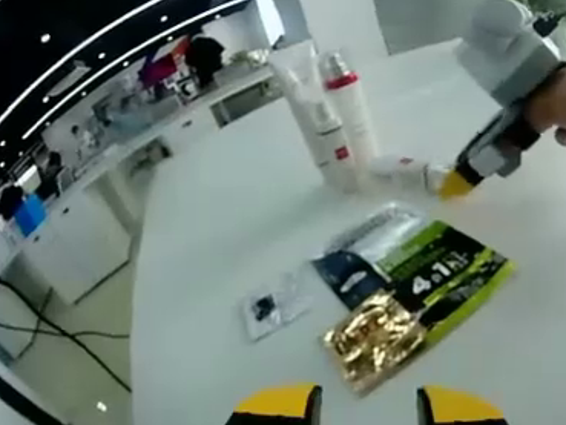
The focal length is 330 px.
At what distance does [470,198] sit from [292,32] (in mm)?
2879

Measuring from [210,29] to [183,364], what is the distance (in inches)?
216.85

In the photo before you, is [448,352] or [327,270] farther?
[327,270]

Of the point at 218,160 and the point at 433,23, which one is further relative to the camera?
the point at 433,23

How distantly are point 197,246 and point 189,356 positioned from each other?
0.191 metres

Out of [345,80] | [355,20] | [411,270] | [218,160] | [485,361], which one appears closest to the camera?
[485,361]

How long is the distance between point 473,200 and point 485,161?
0.223 ft

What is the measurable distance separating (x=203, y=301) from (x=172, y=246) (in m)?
0.181

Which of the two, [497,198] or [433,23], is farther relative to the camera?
[433,23]

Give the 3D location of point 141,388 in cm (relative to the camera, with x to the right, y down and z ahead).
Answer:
(-15.5, 16.7, 27.3)

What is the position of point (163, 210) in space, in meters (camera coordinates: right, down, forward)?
(-0.255, -0.007, 0.655)

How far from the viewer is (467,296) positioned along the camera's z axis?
19.5 centimetres

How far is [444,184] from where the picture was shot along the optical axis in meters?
0.274

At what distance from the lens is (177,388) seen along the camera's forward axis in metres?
0.255

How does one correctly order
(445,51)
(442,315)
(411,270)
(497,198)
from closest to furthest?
(442,315)
(411,270)
(497,198)
(445,51)

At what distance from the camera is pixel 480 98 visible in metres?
0.489

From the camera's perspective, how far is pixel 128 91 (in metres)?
4.666

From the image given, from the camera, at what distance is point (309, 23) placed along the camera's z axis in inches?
92.36

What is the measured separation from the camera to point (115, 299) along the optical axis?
2.132 metres

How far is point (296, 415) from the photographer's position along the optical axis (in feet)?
0.273

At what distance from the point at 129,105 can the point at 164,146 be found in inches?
102.52

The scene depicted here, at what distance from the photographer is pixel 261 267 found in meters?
0.341

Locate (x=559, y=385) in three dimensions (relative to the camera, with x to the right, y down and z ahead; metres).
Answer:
(0.152, 0.101, 0.115)
